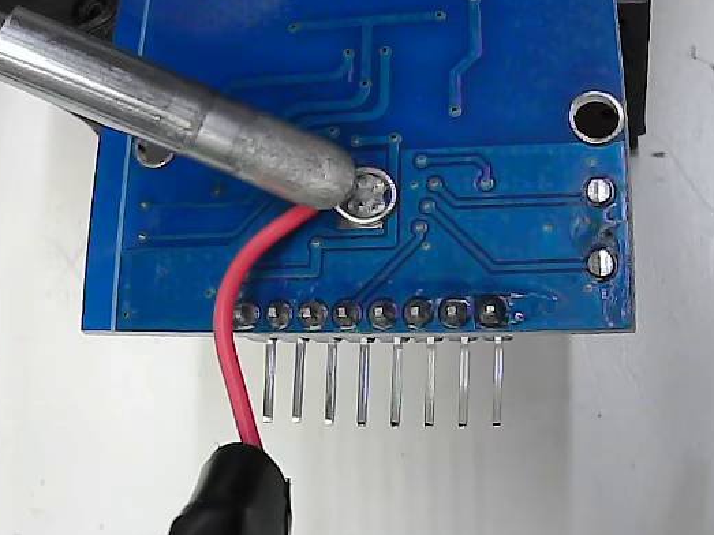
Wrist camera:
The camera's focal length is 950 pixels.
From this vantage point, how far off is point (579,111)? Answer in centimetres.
13.9 centimetres
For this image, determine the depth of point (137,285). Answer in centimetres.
14.9 centimetres
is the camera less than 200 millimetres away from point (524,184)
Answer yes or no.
yes
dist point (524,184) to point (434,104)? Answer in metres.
0.019 metres
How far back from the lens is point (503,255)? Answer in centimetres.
13.7 centimetres
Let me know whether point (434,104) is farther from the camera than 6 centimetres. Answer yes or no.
yes
